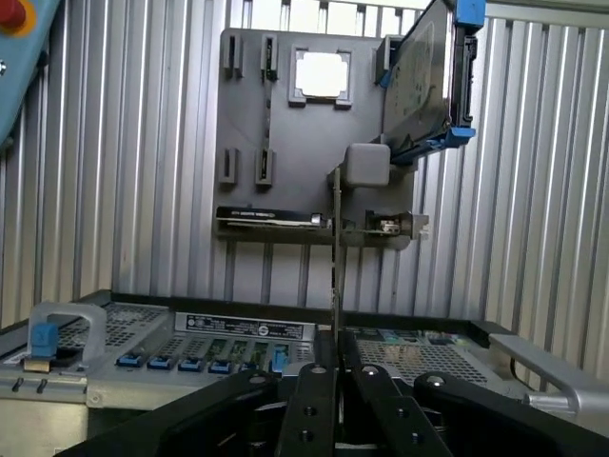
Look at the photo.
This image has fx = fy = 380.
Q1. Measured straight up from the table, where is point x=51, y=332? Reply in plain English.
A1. Its height is 16.0 centimeters.

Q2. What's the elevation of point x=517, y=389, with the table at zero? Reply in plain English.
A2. It's 14.8 centimeters up.

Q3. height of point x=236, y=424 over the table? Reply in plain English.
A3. It's 30.1 centimeters up.

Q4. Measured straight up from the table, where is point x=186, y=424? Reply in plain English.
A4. Its height is 31.3 centimeters.

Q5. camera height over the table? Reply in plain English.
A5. It's 39.5 centimeters up.

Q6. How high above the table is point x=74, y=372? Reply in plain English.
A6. Its height is 16.1 centimeters.

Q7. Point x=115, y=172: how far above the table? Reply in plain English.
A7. Its height is 0.0 centimeters.

